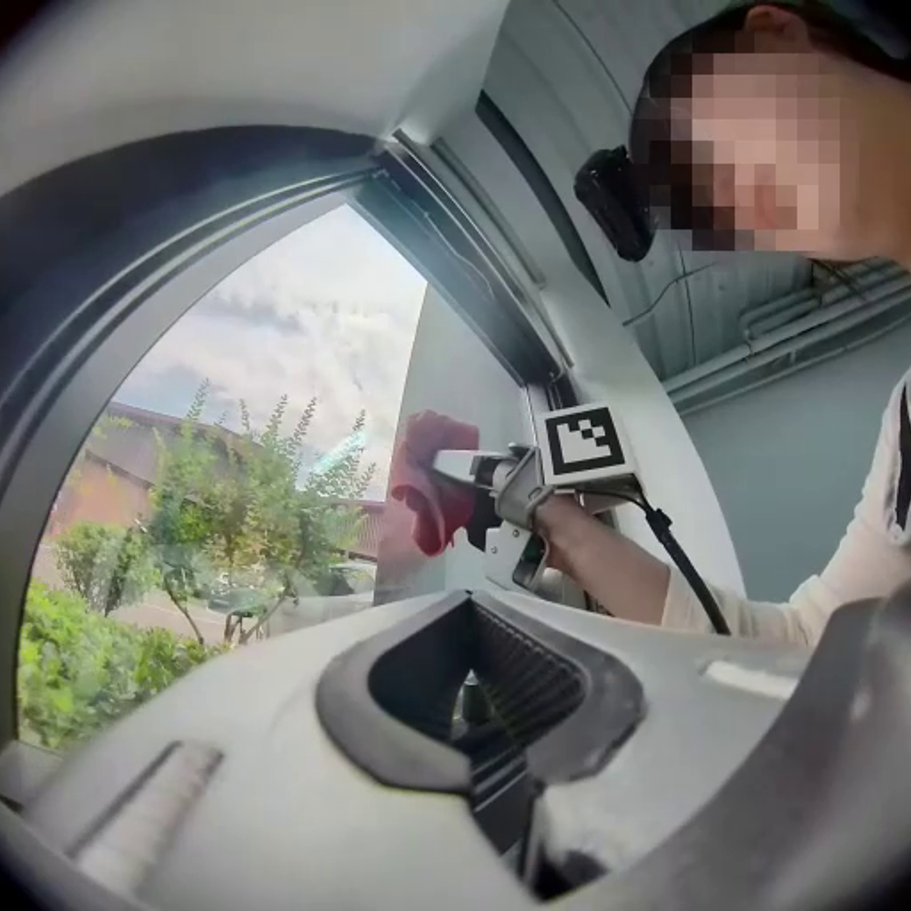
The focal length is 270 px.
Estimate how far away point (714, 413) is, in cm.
165.4
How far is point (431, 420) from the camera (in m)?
0.30
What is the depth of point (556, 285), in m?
1.02
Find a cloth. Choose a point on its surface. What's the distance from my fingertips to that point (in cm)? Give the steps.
Where the fingertips would meet: at (483, 579), depth: about 11.0 cm
Cloth: at (440, 504), depth: about 27.7 cm
Ahead = object depth - fingertip depth = 27.7 - 11.0 = 16.7 cm
Right of the fingertips: about -3.4 cm
Down from the fingertips: about -0.3 cm
Distance = sqrt(ahead^2 + right^2 + down^2) = sqrt(16.7^2 + (-3.4)^2 + (-0.3)^2) = 17.0 cm
